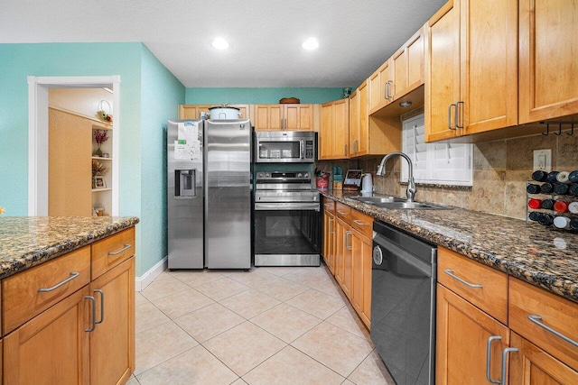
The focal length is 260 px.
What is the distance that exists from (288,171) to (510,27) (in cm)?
281

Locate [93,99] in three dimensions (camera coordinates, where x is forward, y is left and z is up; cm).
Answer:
(404, 305, 145)

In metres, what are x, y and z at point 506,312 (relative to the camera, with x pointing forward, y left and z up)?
(0.72, -0.60, -0.33)

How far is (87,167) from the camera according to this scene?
3838 millimetres

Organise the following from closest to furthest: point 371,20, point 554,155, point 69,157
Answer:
1. point 554,155
2. point 371,20
3. point 69,157

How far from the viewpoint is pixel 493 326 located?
0.76m

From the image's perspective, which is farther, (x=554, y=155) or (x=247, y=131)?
(x=247, y=131)

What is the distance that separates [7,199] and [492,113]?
4.01 meters

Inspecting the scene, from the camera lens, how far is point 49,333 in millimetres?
798

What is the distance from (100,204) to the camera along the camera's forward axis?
172 inches

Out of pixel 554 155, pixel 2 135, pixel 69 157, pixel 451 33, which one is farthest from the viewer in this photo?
pixel 69 157

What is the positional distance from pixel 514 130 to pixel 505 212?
50 centimetres

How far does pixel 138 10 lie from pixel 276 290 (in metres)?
2.70

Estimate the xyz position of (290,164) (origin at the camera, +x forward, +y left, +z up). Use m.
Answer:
(3.85, -0.02, 0.42)

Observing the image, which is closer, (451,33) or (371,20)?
(451,33)

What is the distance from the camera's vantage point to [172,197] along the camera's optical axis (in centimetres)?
303

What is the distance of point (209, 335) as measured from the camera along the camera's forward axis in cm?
183

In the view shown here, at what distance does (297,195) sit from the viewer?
316 centimetres

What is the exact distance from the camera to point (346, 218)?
224 centimetres

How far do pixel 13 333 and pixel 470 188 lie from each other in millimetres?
2233

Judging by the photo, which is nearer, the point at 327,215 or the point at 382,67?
the point at 382,67

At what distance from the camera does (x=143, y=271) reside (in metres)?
2.63

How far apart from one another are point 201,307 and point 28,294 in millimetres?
1676
